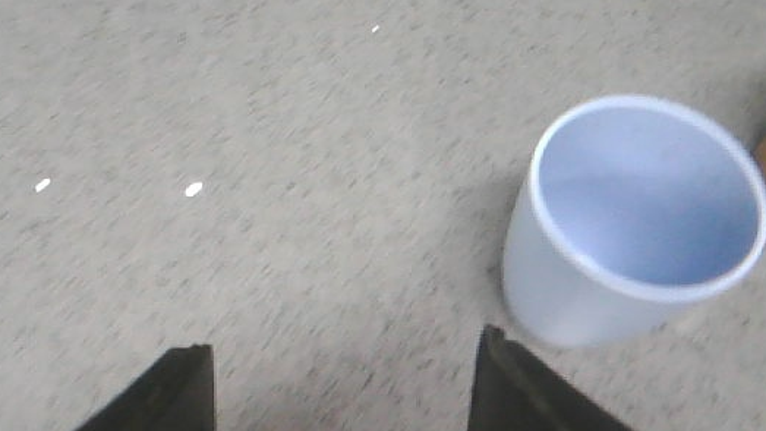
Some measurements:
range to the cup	29.8 cm.
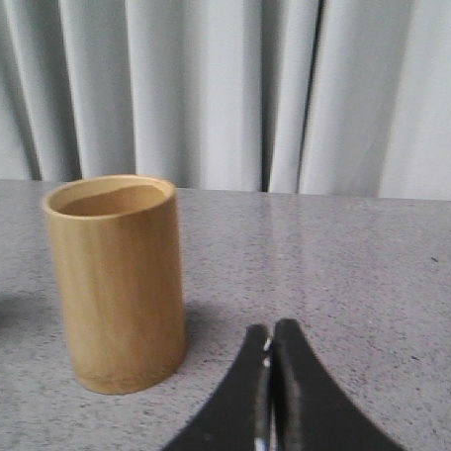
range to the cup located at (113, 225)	27.5 cm.
